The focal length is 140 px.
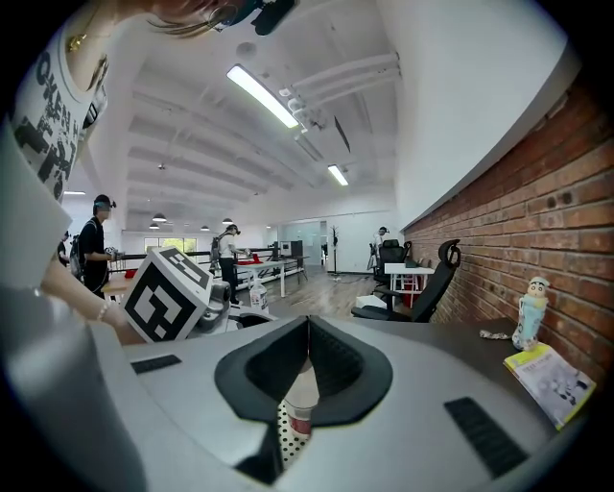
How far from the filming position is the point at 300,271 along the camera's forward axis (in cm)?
533.1

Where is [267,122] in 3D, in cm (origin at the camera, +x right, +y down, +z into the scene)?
(-80.2, -238.5, 226.4)

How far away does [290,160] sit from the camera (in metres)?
3.77

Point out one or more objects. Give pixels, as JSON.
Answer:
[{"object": "bottle", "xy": [301, 398]}]

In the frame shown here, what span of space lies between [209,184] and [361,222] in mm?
5525

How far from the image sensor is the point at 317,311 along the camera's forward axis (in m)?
2.29

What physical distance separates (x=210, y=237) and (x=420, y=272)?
641.9cm

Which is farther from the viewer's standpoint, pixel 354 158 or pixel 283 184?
pixel 283 184

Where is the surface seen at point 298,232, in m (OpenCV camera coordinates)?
(-0.368, -0.501, 5.509)

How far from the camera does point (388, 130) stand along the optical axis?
81.84 inches

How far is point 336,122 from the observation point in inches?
70.83

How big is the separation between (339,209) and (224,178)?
4.02 metres

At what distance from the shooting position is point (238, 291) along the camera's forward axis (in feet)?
10.91

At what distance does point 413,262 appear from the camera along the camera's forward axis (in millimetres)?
1665

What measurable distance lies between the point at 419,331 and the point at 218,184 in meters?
6.07

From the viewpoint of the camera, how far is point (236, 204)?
19.120 ft

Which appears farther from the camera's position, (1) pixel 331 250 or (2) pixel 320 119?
(1) pixel 331 250

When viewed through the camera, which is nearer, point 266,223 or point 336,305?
point 336,305
